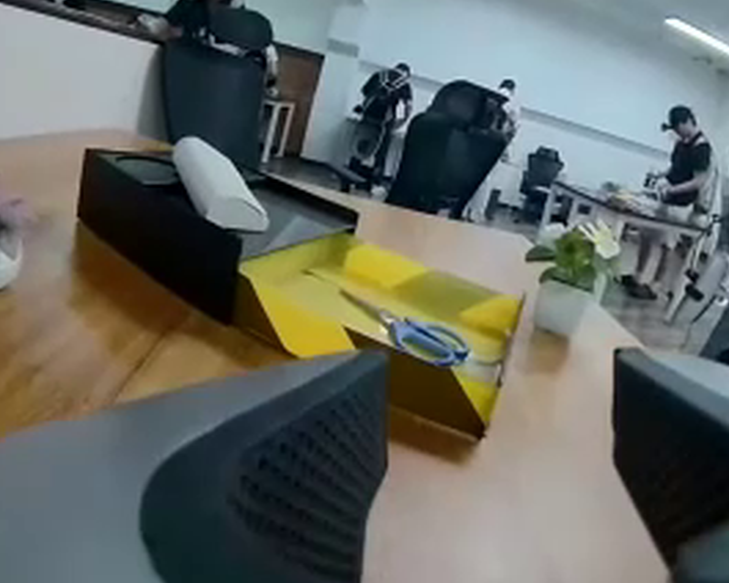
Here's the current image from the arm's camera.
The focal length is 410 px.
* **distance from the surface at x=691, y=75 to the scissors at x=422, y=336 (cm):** 584.8
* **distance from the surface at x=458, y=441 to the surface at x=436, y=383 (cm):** 4.5
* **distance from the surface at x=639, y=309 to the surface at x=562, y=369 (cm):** 290.0
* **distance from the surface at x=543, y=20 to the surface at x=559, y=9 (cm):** 26.4
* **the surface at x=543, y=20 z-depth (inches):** 151.4
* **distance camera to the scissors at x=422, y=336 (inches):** 15.8
